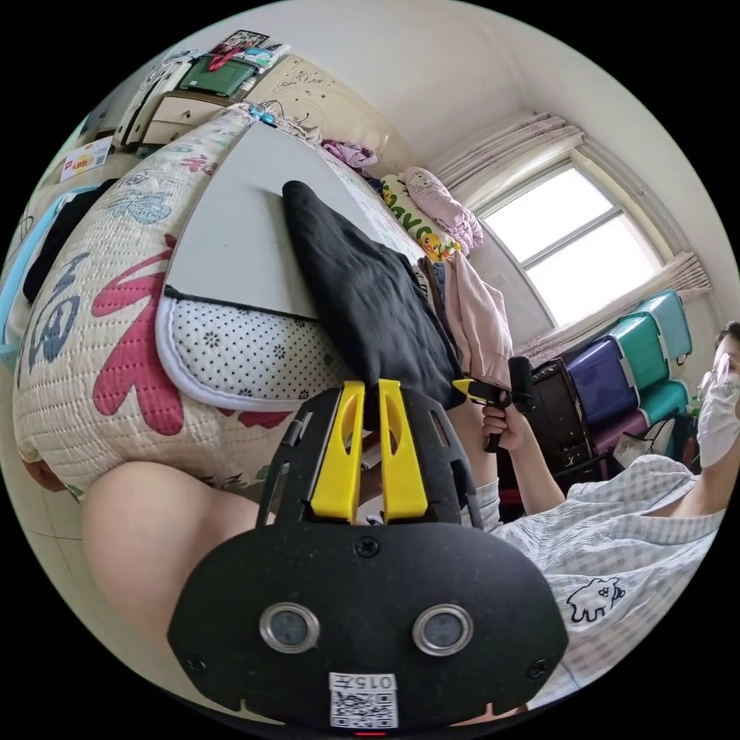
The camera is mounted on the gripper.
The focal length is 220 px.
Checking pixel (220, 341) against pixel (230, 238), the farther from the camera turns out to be pixel (230, 238).
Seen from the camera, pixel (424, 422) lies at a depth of 4 in.
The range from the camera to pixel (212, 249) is 6 in.
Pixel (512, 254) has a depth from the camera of 65 in.
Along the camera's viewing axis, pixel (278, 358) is 7 in out.
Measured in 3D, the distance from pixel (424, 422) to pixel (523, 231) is 106 in.
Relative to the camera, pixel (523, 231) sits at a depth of 65 in.
